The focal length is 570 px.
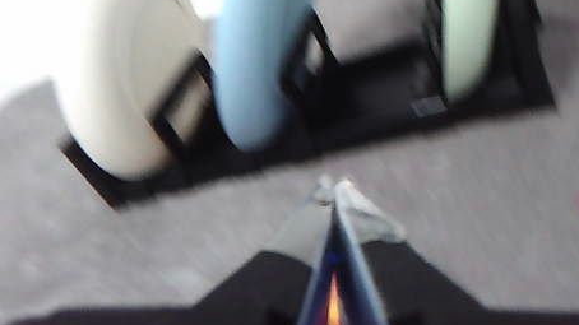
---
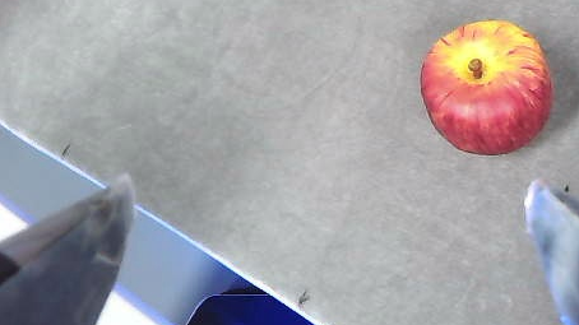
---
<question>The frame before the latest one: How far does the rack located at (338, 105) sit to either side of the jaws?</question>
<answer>Right by 0.4 cm</answer>
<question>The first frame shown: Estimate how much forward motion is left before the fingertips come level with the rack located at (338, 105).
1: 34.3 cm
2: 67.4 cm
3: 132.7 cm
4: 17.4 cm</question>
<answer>1</answer>
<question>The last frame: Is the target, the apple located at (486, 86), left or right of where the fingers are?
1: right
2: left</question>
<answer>1</answer>
